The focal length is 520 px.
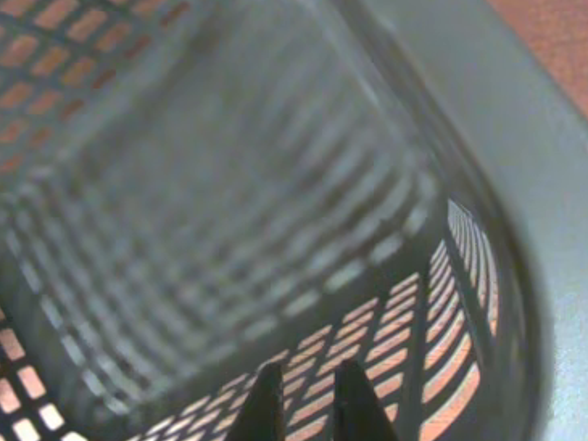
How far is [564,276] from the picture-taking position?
80mm

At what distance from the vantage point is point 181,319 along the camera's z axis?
42.9 cm

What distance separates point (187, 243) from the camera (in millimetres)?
425

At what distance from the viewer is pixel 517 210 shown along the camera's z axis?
3.20 inches

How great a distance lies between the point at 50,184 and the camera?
1.466ft

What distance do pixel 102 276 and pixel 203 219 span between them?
10.5cm

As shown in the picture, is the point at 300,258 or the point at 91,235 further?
the point at 91,235

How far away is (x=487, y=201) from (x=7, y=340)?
465 millimetres

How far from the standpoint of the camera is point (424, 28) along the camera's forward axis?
3.28 inches

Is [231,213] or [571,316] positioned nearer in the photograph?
[571,316]

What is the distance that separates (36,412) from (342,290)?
26.6 centimetres

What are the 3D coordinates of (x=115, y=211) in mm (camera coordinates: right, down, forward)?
(-147, -8, 440)

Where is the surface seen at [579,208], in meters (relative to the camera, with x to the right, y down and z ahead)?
(0.044, -0.002, 0.078)

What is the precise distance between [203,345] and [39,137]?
0.687 feet

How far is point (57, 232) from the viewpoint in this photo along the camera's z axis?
0.455 meters

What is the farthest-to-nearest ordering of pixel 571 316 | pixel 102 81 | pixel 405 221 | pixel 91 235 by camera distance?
1. pixel 91 235
2. pixel 102 81
3. pixel 405 221
4. pixel 571 316

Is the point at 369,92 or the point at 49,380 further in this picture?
the point at 49,380

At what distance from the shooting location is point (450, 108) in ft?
0.273

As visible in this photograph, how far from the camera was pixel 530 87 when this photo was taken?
7.9 cm

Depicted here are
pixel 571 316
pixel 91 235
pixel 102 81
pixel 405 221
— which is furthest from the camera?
pixel 91 235

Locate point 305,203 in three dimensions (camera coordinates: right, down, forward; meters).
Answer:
(0.009, -0.013, 0.393)

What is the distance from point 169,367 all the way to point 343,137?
23.2 cm
